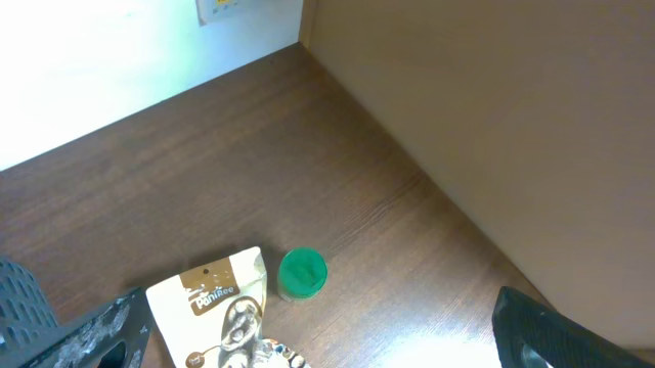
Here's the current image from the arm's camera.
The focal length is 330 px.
### What's the range from the camera to the green-lidded jar at [303, 267]?
1. 452 millimetres
2. 878 millimetres
1.

### Estimate the green-lidded jar at [303, 267]'s real width, not how big it looks in the image.
1. 8 millimetres
2. 33 millimetres
3. 65 millimetres
4. 17 millimetres
3.

